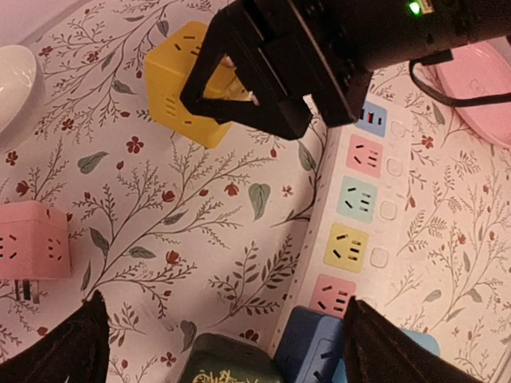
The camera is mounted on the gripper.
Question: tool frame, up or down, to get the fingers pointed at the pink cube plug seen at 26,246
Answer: Down.

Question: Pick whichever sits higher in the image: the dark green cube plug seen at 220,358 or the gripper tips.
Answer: The gripper tips.

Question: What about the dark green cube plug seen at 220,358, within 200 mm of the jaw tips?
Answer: Yes.

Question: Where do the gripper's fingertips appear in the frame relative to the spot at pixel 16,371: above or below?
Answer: Above.

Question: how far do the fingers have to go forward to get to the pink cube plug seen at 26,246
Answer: Approx. 7.7 cm.

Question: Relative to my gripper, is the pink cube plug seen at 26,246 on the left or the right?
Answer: Left.

